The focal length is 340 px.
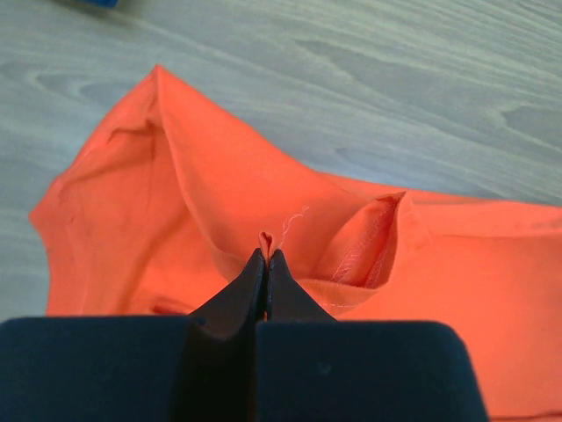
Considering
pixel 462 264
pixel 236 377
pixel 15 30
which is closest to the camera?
pixel 236 377

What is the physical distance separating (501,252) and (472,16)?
0.203m

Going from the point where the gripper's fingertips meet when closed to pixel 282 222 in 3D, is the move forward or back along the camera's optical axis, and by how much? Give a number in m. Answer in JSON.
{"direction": "forward", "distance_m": 0.099}

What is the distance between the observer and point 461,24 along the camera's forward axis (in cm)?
28.7

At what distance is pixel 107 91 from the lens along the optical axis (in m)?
0.238

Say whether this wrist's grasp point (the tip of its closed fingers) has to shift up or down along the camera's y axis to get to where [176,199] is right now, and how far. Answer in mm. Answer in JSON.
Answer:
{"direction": "up", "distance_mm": 30}

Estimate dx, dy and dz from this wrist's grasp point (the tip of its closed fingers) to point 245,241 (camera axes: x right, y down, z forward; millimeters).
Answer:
(-20, -1, 90)

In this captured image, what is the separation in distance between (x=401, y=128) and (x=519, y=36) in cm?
14.0

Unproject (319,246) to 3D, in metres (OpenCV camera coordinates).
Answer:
(0.026, 0.023, 0.249)

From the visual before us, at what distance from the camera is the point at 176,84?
8.97 inches

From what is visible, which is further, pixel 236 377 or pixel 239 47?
pixel 239 47

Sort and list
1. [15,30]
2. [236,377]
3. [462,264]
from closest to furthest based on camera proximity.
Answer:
[236,377], [15,30], [462,264]

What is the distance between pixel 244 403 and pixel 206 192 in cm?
18.5

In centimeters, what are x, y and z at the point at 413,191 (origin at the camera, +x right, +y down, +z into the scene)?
(10.6, -2.0, 28.0)

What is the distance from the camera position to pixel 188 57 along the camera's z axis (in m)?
0.247

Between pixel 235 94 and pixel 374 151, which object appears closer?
pixel 235 94

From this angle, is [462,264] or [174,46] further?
[462,264]

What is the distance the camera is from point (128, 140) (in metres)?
0.233

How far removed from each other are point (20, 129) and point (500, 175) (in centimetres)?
37.4

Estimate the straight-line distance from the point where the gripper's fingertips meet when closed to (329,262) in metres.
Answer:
0.103

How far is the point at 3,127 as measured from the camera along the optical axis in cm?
22.7

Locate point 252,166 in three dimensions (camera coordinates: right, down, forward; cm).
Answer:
(-2.2, -3.5, 24.5)

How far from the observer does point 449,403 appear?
2.8 centimetres

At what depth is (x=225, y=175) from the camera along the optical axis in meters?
0.241

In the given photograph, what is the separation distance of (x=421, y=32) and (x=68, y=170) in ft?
0.947

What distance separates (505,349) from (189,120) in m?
0.319

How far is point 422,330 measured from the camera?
3.3cm
